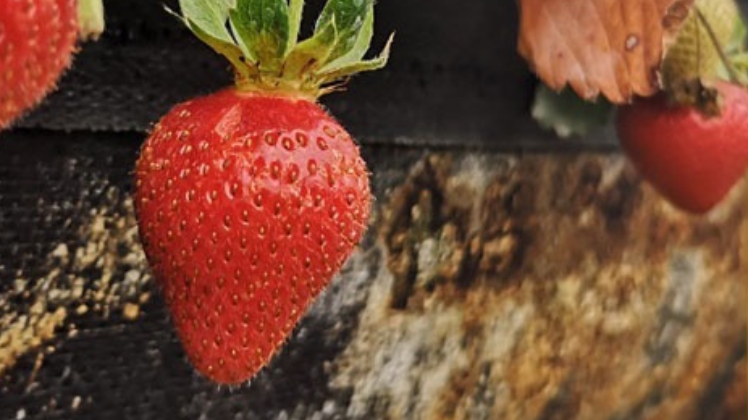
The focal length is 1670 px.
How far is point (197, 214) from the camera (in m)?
0.210
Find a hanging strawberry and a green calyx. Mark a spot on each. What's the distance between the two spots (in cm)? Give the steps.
Hanging strawberry: pixel (260, 146), depth ≈ 21.1 cm
Green calyx: pixel (272, 29), depth ≈ 21.9 cm
Difference in the image plane ≈ 1.5 cm
Depth difference = 21.9 - 21.1 = 0.8 cm
Total distance = √(difference in the image plane² + depth difference²) = √(1.5² + 0.8²) = 1.7 cm
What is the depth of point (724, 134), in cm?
33.2
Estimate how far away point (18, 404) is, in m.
0.257
